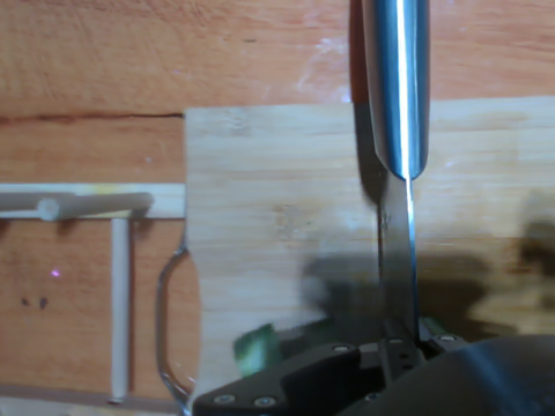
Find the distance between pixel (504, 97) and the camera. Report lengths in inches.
~11.1in
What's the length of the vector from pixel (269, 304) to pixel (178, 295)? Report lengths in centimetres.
~5.8cm
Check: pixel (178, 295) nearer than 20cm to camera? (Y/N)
N
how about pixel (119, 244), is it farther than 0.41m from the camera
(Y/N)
N
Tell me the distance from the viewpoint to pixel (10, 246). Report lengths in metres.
~0.324m
